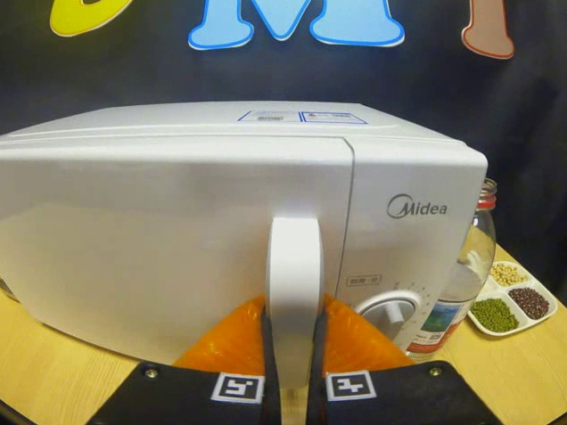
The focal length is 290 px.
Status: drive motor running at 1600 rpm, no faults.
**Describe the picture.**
A gripper with orange fingers is at the handle of a white Midea microwave on a wooden table, with a bottle and a tray of beans to the right.

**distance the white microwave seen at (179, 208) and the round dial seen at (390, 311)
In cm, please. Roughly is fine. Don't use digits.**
Twelve centimetres.

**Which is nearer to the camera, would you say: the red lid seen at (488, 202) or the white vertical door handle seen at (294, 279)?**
The white vertical door handle.

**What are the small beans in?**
A white divided tray

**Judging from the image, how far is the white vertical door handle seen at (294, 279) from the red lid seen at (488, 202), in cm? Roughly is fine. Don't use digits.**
Fourteen centimetres.

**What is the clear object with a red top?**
A bottle

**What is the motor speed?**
1600 rpm

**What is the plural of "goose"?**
Geese

